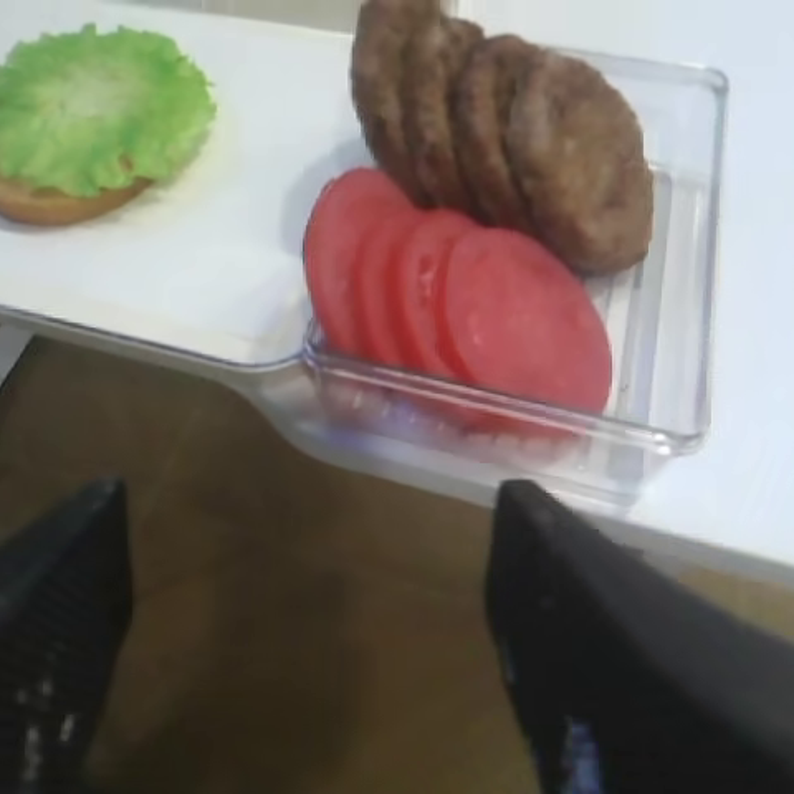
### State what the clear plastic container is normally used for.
It is normally used for storing and organizing food or other small items.

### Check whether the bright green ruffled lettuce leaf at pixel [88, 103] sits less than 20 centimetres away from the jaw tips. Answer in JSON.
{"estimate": false}

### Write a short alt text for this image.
A robot gripper faces a white surface with burger ingredients on it.

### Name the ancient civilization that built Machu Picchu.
The Inca

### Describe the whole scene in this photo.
A clear plastic container on a white surface holds a row of browned meat patties beside a row of red tomato slices. To the left, a green lettuce leaf rests on a piece of bun. Two dark gripper fingers reach in from the bottom, above a brownish floor.

